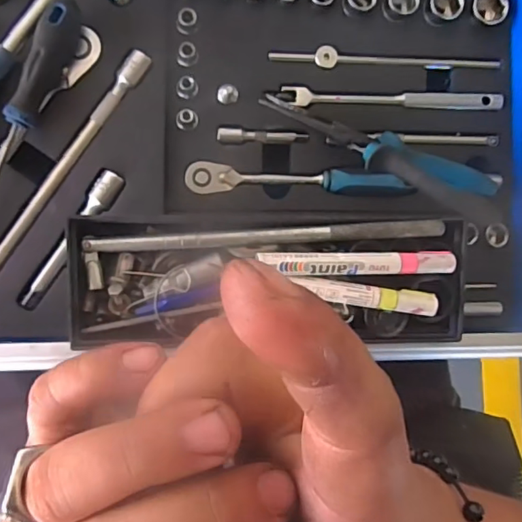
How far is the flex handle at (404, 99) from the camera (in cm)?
43.7
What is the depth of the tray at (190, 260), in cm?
38.2
